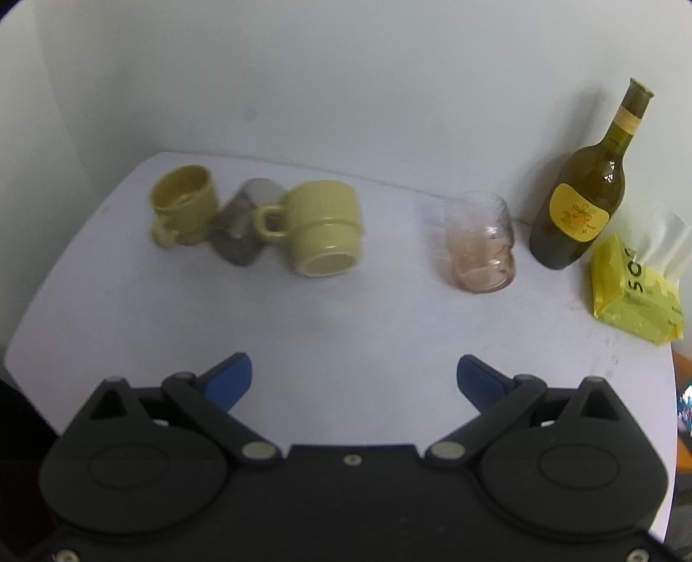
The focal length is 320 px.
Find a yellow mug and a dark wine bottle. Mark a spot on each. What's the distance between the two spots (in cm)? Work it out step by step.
Yellow mug: pixel (320, 215), depth: about 28.4 cm
Dark wine bottle: pixel (587, 192), depth: about 26.7 cm
Difference in the image plane: about 28.6 cm
Depth difference = 28.4 - 26.7 = 1.7 cm
Distance = sqrt(difference in the image plane^2 + depth difference^2) = sqrt(28.6^2 + 1.7^2) = 28.7 cm
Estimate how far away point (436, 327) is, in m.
0.326
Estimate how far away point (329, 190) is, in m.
0.296
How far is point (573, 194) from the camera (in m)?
0.283
